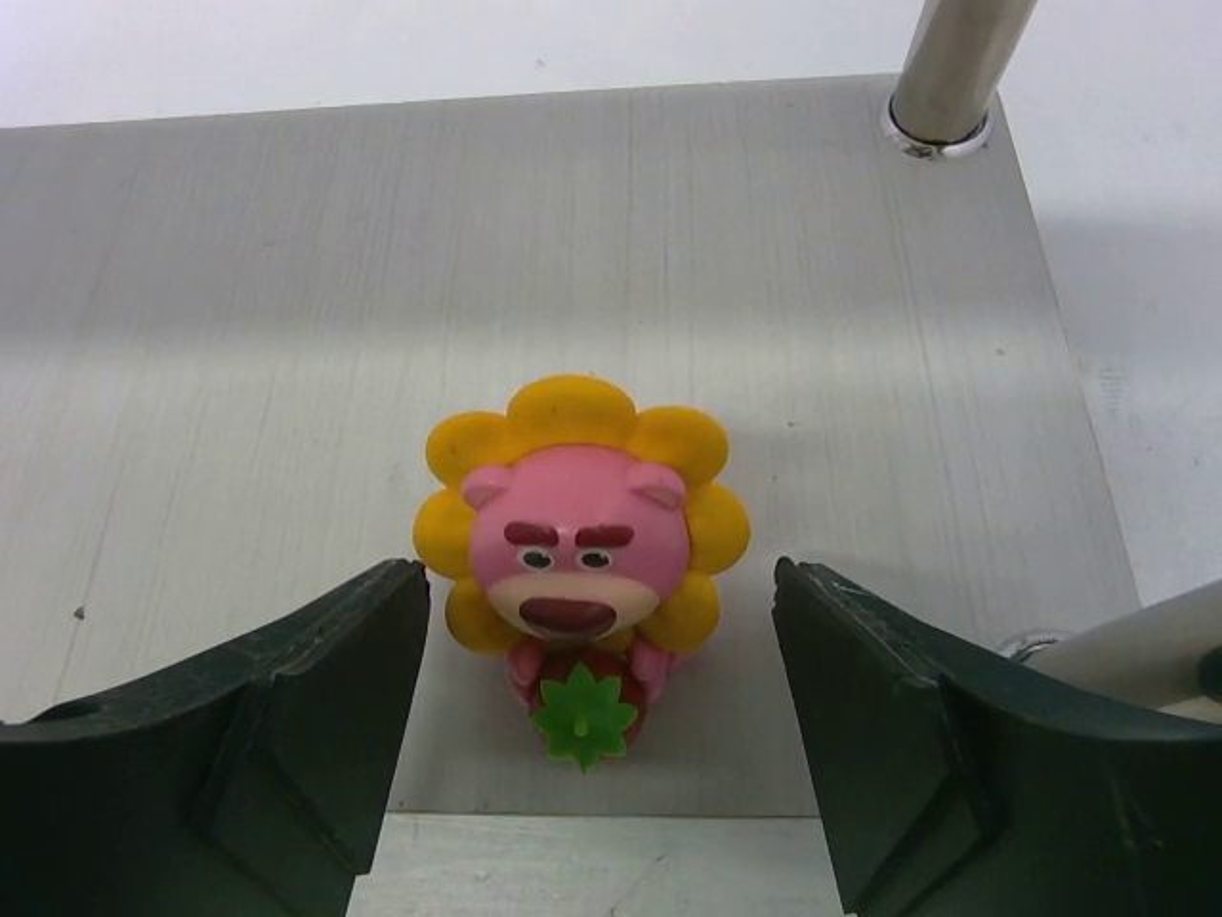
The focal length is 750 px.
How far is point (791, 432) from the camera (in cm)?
17.5
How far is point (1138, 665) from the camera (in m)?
0.107
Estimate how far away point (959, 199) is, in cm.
20.0
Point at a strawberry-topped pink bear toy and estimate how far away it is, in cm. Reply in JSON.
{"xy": [583, 526], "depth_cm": 11.4}
